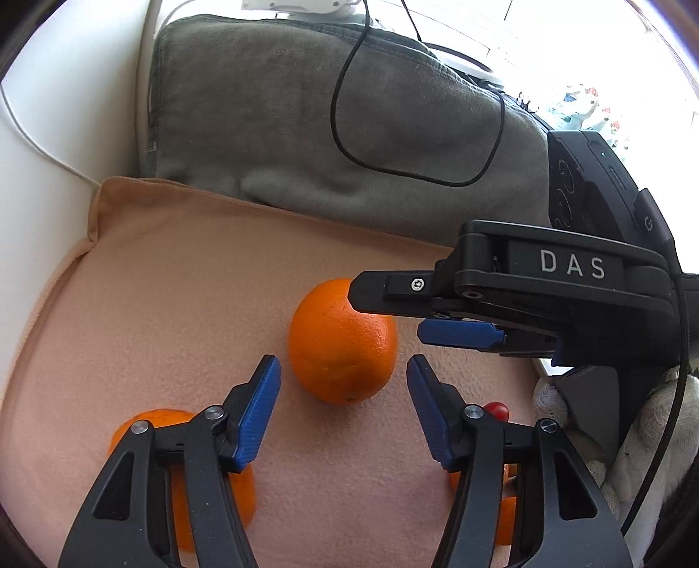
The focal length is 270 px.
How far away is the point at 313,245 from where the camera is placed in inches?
9.58

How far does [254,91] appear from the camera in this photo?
0.574 feet

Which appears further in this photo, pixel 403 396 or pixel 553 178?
pixel 403 396

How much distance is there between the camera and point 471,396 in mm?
184

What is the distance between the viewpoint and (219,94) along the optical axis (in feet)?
0.56

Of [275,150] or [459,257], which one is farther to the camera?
[275,150]

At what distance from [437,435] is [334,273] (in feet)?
0.56

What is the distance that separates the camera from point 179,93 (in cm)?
16.2

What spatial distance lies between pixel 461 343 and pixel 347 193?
169 millimetres

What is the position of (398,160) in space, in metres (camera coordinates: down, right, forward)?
(-0.117, 0.048, 0.218)

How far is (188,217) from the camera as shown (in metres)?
0.21

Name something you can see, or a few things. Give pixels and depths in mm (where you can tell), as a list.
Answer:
- peach cloth (175,284): 174 mm
- black cable (340,147)
- large orange (343,343): 126 mm
- grey cushion (350,114): 185 mm

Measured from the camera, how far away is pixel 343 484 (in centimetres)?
12.2

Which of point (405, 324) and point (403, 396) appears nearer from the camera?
point (403, 396)

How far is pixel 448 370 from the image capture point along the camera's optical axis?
0.20 m

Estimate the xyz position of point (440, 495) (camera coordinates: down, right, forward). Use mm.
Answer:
(130, 61, 126)

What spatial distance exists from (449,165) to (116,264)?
30.9 centimetres

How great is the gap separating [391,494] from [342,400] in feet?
0.22
